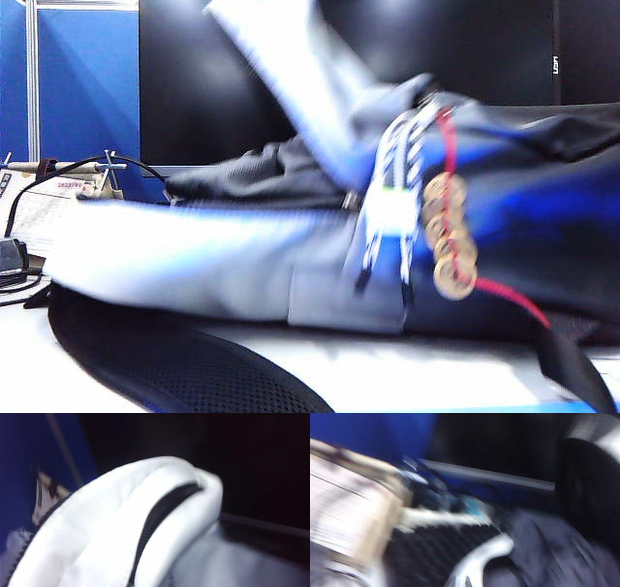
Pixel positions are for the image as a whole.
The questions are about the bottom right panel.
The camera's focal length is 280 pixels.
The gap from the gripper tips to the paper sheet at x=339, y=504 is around 37.6 centimeters.
